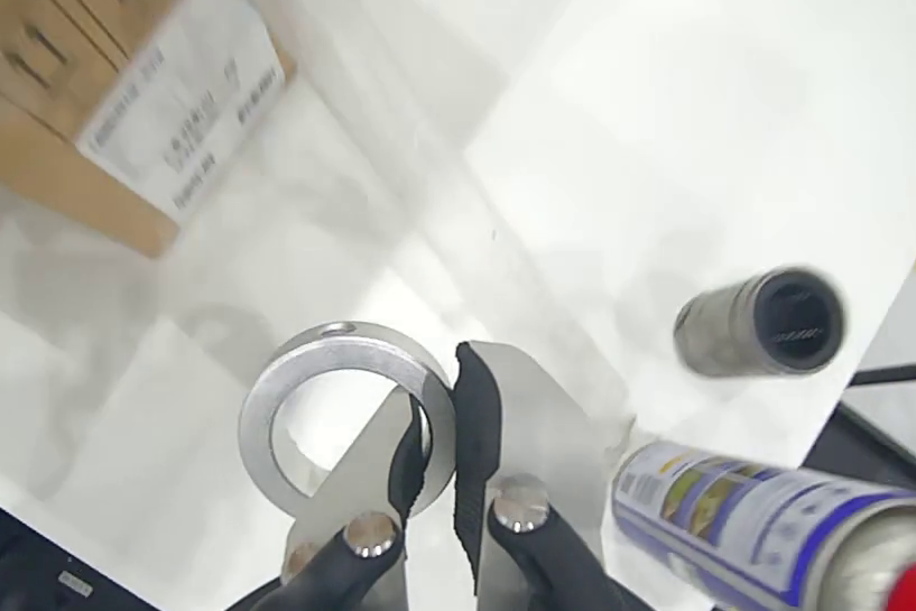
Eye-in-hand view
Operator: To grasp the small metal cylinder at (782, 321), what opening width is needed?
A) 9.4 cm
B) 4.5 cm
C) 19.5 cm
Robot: B)
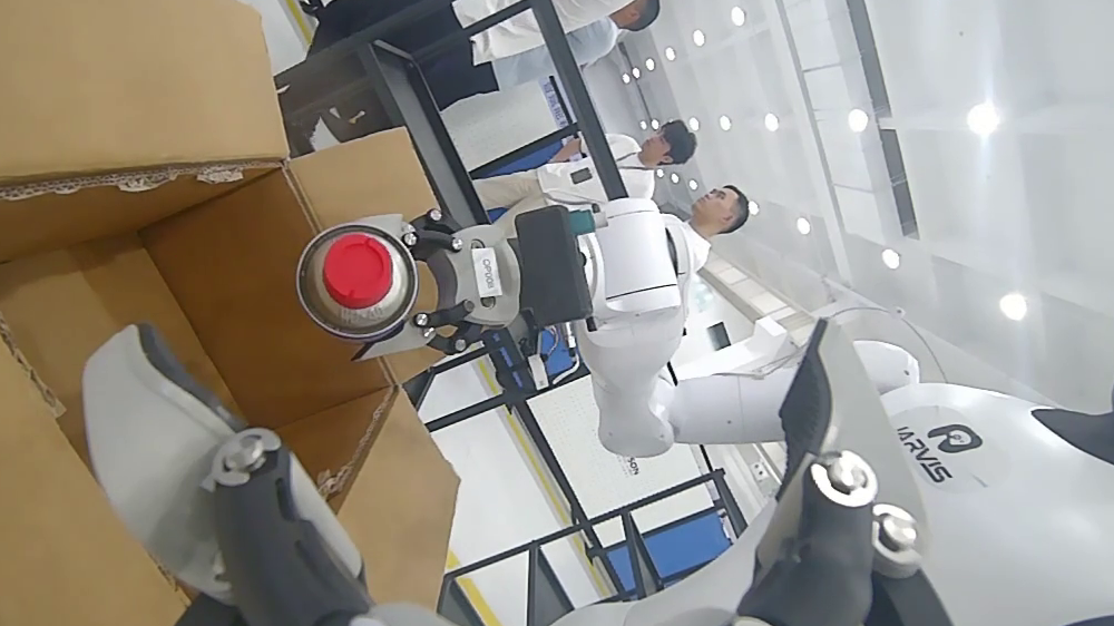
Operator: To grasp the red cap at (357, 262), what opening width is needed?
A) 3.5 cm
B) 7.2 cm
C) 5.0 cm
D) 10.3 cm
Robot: A)
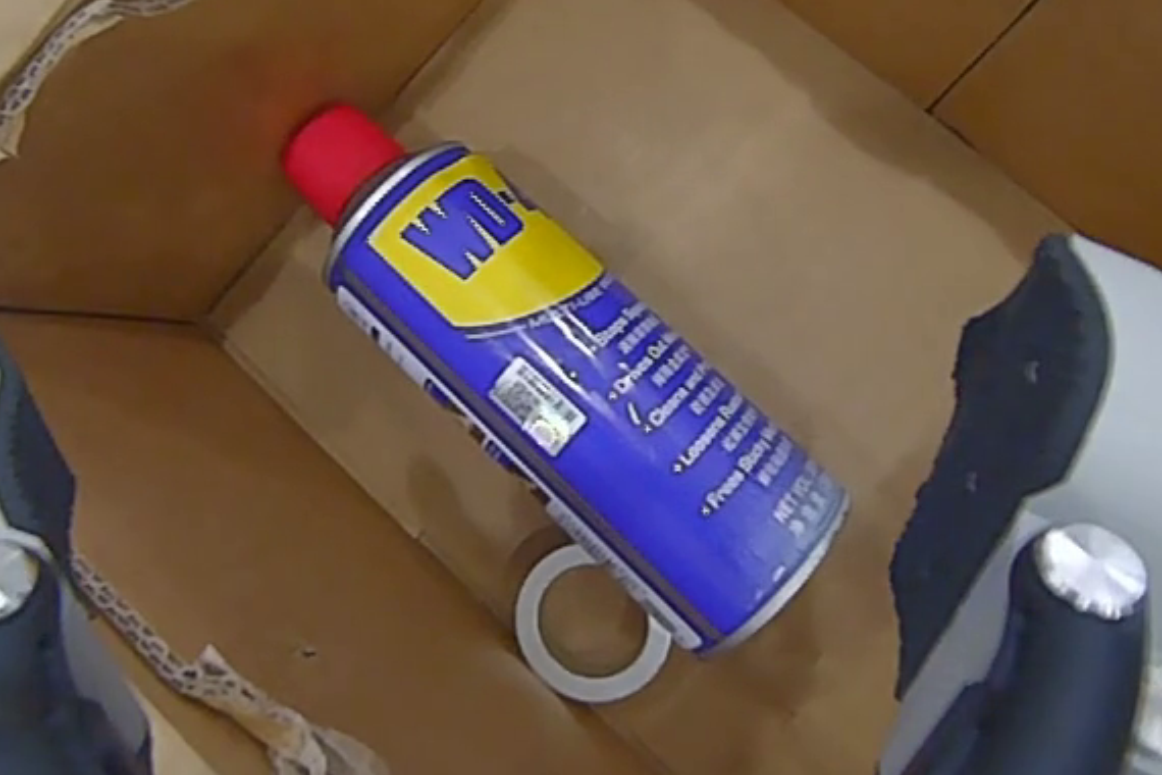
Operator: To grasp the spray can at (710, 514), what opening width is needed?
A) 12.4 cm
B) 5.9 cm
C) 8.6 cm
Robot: B)
